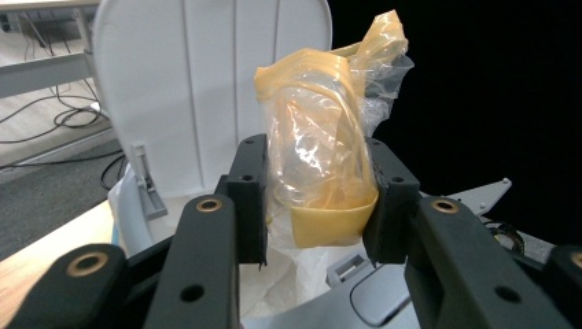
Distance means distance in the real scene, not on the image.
point (x=73, y=96)–point (x=424, y=278) distance ... 2.42 m
point (x=26, y=277) depth ... 0.38 m
which farther point (x=62, y=45) or point (x=66, y=102) ... point (x=62, y=45)
point (x=73, y=96) distance from lens ... 1.95 m
